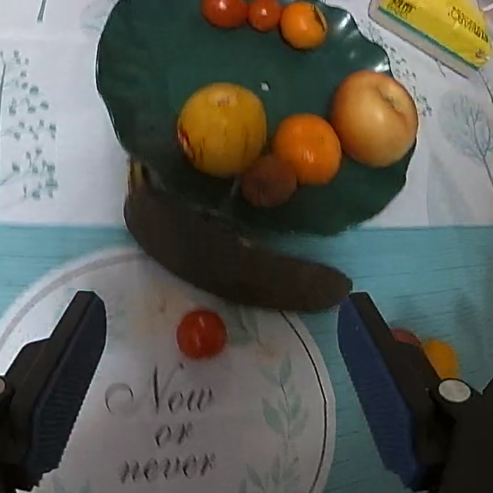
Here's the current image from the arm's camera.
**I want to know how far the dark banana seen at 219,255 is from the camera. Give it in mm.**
235

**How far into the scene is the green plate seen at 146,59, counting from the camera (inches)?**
11.8

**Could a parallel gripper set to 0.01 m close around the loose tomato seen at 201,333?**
Nope

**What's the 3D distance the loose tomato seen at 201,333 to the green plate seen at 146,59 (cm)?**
18.6

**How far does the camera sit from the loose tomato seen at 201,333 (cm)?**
22.0

